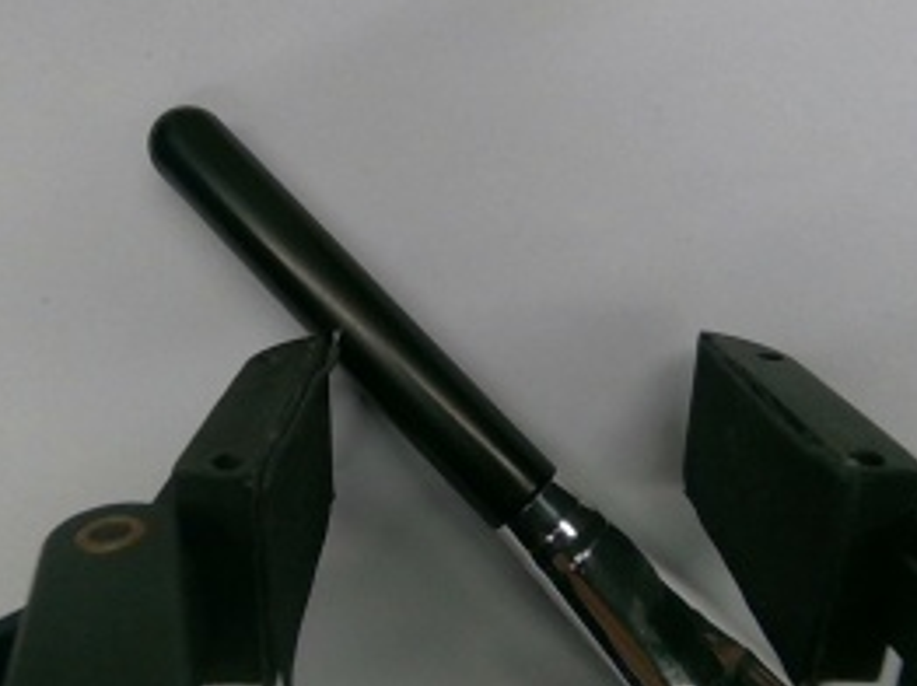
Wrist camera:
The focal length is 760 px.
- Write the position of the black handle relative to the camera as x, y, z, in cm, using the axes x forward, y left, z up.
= 10.0, -0.3, -1.0
